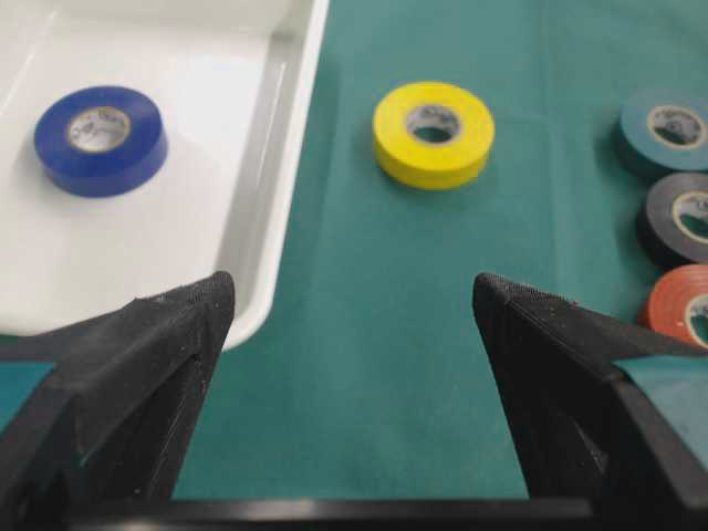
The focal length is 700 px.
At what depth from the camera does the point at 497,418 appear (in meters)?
0.355

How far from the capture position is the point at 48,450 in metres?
0.090

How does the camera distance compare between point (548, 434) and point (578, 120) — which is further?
point (578, 120)

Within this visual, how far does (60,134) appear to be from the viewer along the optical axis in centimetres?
42.0

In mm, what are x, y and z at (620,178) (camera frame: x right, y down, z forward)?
(175, -51, 444)

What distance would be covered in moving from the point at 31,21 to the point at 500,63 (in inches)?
12.96

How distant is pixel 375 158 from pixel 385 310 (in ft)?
0.360

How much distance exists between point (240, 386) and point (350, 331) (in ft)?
0.214

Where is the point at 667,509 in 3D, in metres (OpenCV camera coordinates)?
(0.039, 0.030, 0.083)

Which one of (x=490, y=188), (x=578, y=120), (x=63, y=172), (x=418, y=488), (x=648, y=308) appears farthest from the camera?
(x=578, y=120)

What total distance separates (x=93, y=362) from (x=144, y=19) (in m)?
0.455

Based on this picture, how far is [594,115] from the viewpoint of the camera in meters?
0.473

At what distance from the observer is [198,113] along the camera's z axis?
461 millimetres

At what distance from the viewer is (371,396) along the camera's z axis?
360mm

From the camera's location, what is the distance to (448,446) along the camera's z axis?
34.7 centimetres

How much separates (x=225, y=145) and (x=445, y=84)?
5.82 inches

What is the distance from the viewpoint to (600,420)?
0.306ft

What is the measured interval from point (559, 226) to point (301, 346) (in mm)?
172

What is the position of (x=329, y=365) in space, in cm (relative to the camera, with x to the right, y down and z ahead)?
(-0.7, 5.5, 36.8)

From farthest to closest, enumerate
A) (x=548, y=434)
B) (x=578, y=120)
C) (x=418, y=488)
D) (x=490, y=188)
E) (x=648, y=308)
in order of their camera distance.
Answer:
(x=578, y=120)
(x=490, y=188)
(x=648, y=308)
(x=418, y=488)
(x=548, y=434)

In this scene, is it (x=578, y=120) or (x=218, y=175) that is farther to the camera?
(x=578, y=120)

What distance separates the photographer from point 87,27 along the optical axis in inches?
19.79

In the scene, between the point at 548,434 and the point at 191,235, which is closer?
the point at 548,434
